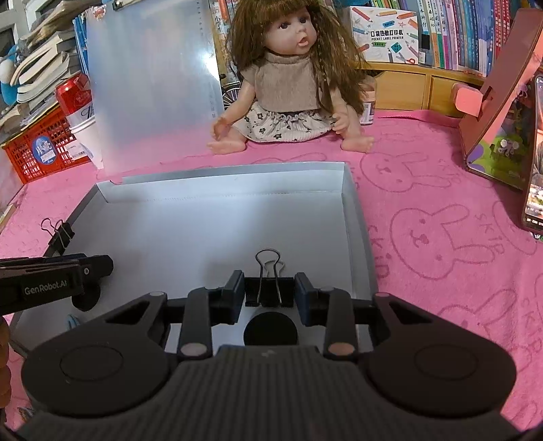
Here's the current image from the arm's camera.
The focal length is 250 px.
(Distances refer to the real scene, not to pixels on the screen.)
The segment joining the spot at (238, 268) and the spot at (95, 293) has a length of 0.139 m.
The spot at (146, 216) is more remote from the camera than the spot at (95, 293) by 0.069 m.
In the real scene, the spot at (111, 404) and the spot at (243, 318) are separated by 0.138 m, point to point.
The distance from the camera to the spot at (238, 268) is 0.195 m.
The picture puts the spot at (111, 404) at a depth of 0.032 m.
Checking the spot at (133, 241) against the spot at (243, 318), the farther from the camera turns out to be the spot at (133, 241).
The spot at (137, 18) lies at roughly 0.279 m from the camera.
